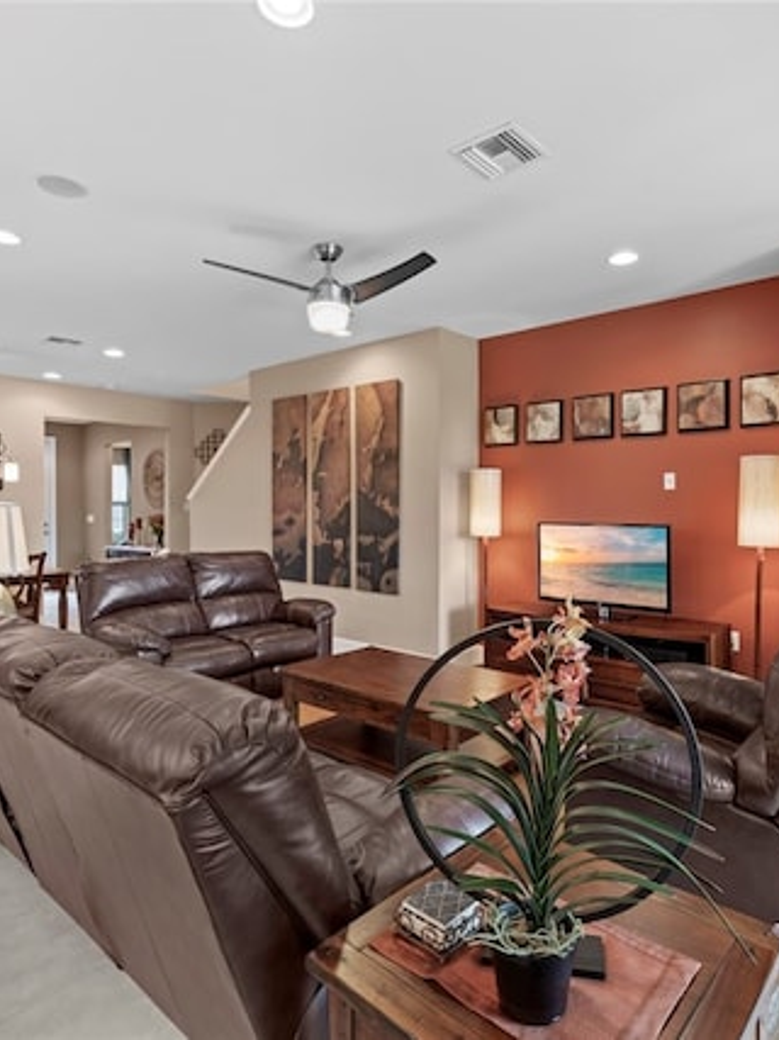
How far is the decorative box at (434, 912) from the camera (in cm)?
106.8
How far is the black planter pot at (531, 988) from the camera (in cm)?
90.0
